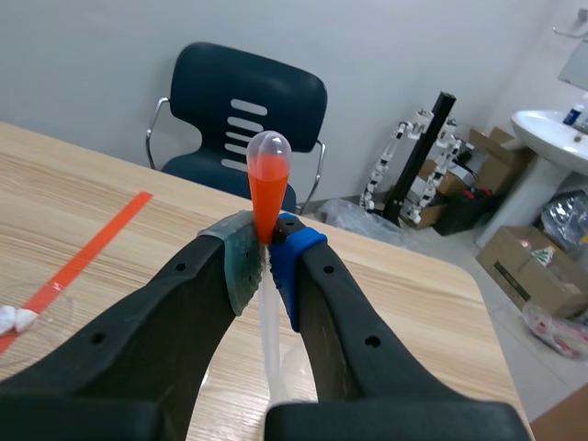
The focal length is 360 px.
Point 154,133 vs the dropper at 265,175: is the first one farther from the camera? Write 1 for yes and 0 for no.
1
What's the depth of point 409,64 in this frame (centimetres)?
Roughly 150.6 centimetres from the viewpoint.
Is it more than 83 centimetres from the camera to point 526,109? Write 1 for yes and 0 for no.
1
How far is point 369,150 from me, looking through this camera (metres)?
It's roughly 1.757 metres from the lens.
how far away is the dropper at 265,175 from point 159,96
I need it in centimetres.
Close to 118.3 centimetres.
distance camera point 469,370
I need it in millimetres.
It's about 429 millimetres away.
